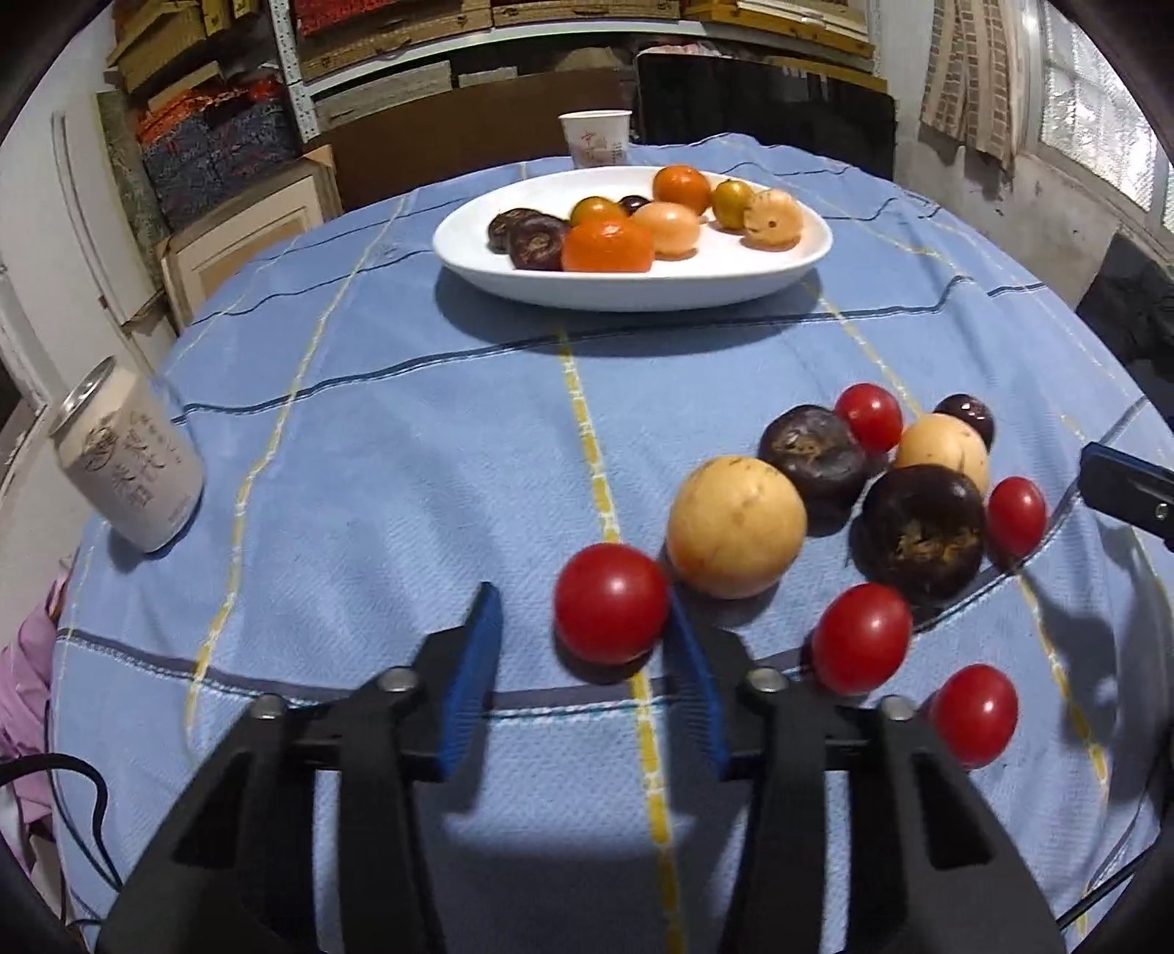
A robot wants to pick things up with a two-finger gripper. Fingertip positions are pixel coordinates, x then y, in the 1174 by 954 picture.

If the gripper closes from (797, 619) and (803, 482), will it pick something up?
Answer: No

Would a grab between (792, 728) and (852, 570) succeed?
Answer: Yes

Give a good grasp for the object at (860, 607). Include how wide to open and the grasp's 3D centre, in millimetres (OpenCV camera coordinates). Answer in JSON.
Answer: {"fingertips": [[850, 738], [861, 576]], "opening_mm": 50, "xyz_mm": [79, 48, 103]}

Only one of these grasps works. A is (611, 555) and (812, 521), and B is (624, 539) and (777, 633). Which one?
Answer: A

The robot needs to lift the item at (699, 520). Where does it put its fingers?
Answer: [[635, 523], [817, 592]]

